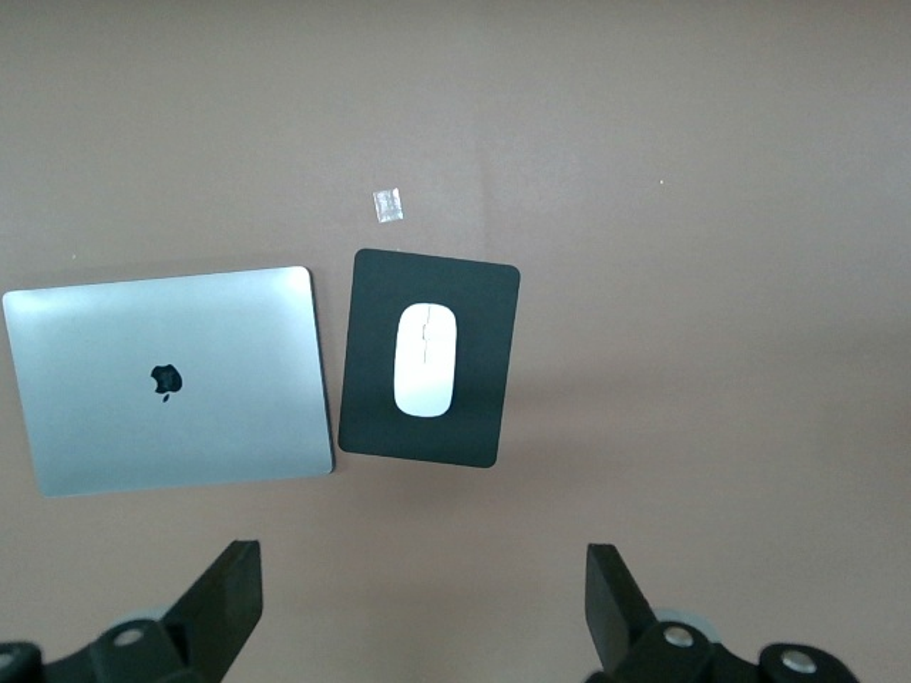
Prompt: How long is the white mouse please?
[A] 15.8 inches [B] 8.4 inches [C] 2.4 inches [D] 4.5 inches
Response: D

Prompt: Wider than 3.4 inches? I mean the black mat.
[A] No [B] Yes
Response: B

Prompt: What gripper opening do I need for the white mouse?
[A] 4.2 inches [B] 2.3 inches
Response: B

Prompt: what's the real distance the closed silver laptop at pixel (165,379) to the white mouse at pixel (426,362)
[A] 5.9 inches [B] 17.8 inches [C] 10.2 inches
Response: C

